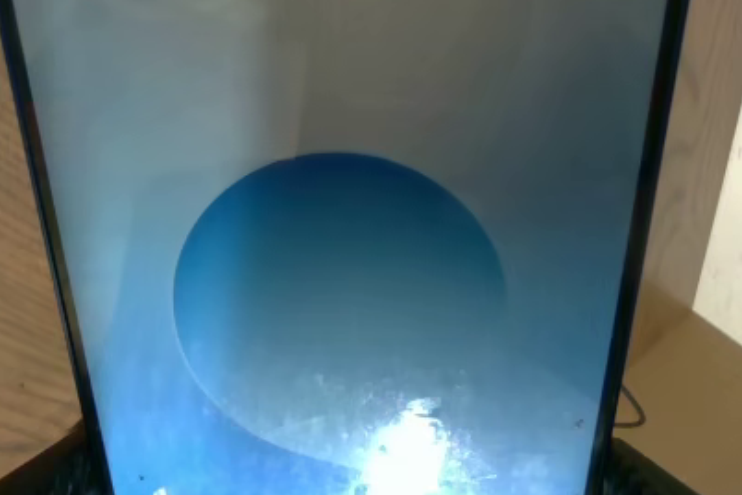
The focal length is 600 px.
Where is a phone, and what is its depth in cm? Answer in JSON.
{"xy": [342, 108], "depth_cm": 7.0}
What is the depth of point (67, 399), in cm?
28.4
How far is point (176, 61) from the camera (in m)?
0.07
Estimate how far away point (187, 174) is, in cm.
7.3
